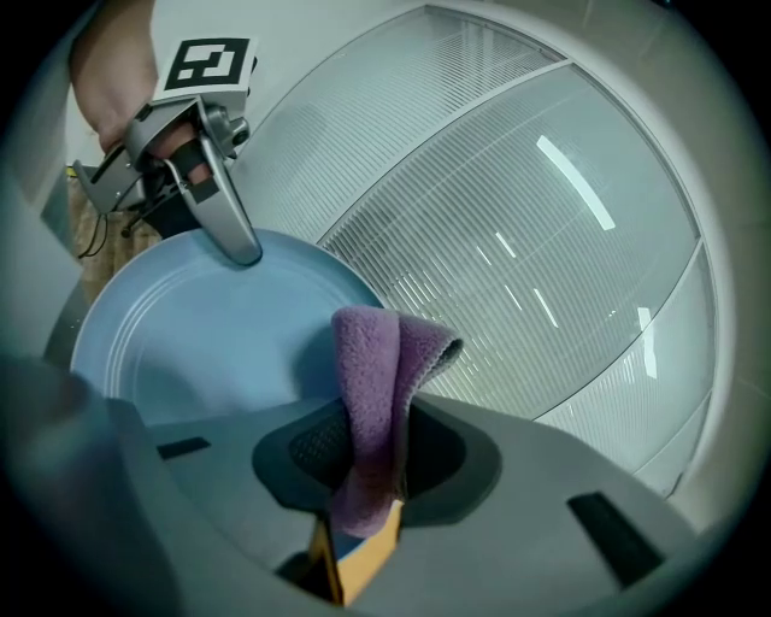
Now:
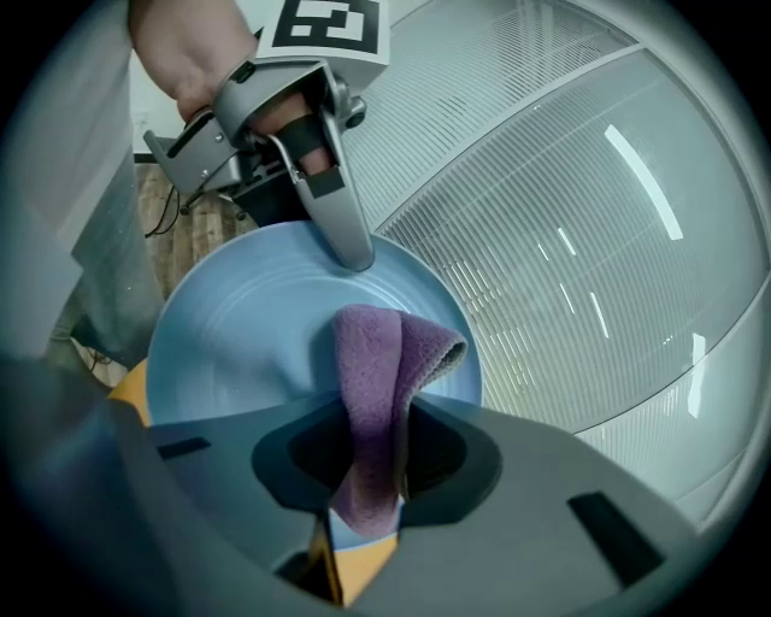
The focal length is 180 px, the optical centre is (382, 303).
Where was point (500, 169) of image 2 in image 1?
[431, 174]
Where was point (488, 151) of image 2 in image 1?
[420, 158]
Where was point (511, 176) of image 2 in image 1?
[442, 180]
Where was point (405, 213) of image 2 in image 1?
[345, 224]
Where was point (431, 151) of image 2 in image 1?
[367, 162]
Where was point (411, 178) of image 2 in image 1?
[349, 190]
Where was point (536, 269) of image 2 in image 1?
[472, 263]
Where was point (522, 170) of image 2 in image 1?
[452, 173]
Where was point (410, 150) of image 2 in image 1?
[347, 162]
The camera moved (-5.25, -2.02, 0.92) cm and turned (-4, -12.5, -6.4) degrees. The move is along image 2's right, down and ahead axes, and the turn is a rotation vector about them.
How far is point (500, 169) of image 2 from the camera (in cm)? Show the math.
In image 1: (431, 174)
Lens distortion: too large to triangulate
Estimated depth ≈ 45.1 cm
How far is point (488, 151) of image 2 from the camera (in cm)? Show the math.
In image 1: (420, 158)
Lens distortion: too large to triangulate
Estimated depth ≈ 45.6 cm
